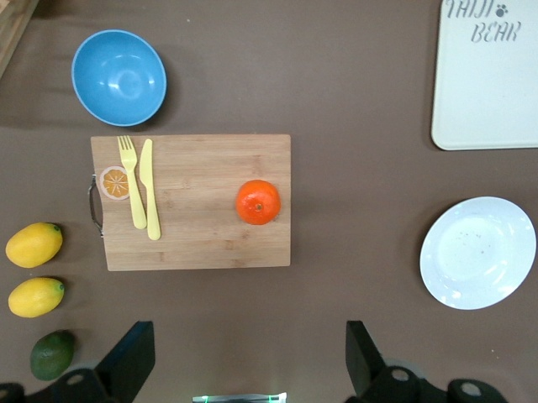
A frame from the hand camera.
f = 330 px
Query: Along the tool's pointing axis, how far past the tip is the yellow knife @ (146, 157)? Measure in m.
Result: 0.38
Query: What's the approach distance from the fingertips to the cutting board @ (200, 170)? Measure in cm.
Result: 39
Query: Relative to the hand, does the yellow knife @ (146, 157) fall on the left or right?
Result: left
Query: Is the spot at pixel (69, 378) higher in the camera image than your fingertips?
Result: no
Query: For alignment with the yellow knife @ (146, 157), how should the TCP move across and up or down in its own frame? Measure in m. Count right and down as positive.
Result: -0.20, -0.11
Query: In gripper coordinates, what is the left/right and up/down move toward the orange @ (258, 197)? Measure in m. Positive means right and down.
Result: -0.01, -0.04
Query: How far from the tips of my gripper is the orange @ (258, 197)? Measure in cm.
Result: 35
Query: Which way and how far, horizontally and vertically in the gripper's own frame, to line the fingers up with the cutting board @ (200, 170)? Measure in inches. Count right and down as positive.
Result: -4, -3
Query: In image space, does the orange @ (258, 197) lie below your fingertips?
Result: no
